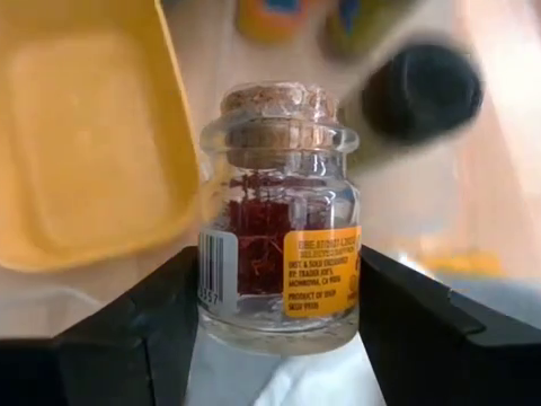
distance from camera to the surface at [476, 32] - 30.9 centimetres.
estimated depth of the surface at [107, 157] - 21.4 centimetres.
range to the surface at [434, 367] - 6.7 centimetres.
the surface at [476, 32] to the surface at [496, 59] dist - 2.7 centimetres.
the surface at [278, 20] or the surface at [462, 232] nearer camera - The surface at [278, 20].
